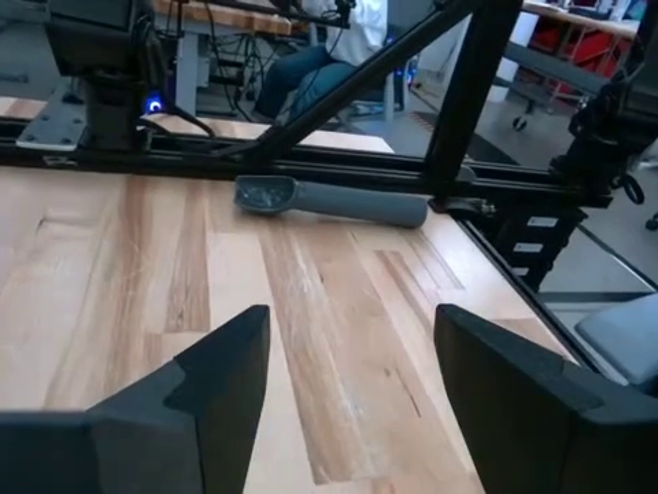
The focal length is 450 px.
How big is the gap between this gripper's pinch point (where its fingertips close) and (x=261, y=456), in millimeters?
155

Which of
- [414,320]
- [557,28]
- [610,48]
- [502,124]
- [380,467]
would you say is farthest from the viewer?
[502,124]

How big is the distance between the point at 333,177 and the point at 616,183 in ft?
1.328

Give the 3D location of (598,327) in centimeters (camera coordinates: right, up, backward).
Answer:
(35.1, -10.5, -58.3)

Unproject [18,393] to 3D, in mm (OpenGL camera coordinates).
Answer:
(-165, -77, -229)

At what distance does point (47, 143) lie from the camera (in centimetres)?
41.7

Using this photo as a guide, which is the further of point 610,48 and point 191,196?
point 610,48

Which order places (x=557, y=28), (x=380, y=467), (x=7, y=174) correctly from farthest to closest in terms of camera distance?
(x=557, y=28) > (x=7, y=174) > (x=380, y=467)

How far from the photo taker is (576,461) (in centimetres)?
6.0

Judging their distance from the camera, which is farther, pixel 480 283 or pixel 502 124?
pixel 502 124

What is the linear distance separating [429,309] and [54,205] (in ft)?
1.090

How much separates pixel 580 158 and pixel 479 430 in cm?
63.2

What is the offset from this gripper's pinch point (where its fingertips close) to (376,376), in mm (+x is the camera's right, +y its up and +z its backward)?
(24, -65, -183)

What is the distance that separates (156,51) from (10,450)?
43.1 cm

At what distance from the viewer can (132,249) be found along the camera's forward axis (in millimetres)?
350

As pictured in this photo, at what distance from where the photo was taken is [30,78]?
281.1 centimetres

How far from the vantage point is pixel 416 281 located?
393 mm

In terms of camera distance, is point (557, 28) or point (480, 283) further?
point (557, 28)

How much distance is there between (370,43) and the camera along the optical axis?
7.301ft

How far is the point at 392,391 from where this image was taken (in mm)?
284

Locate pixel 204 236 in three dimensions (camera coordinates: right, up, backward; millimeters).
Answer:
(-108, 9, -383)

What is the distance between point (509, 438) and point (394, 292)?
0.298 m

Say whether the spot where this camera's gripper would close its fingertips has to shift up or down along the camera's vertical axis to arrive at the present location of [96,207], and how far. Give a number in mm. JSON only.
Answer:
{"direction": "up", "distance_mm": 55}

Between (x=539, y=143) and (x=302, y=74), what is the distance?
1997 millimetres

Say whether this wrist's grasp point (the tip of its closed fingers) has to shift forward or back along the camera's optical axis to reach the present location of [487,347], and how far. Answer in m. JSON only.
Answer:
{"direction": "back", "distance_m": 0.028}

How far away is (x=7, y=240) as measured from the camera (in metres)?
0.327

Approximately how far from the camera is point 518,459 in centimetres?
7.3
